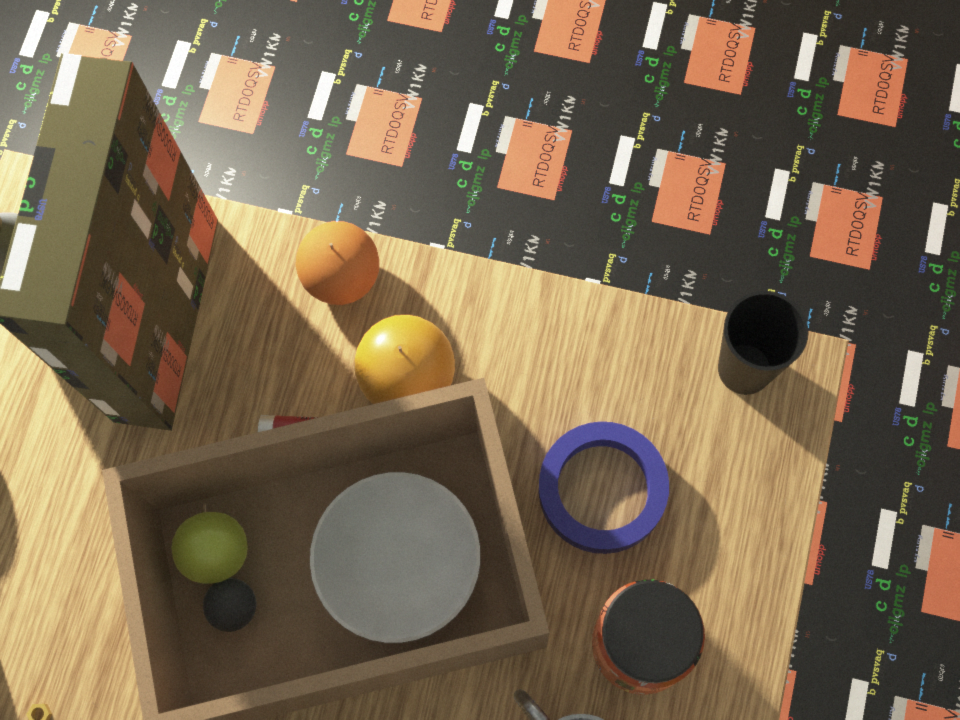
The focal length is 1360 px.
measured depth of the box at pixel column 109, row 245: 96 cm
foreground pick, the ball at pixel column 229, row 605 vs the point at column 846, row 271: The ball at pixel column 229, row 605
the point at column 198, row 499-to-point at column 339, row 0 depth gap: 91 cm
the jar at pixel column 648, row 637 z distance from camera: 100 cm
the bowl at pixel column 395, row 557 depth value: 112 cm
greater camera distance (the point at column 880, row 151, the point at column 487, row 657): The point at column 880, row 151
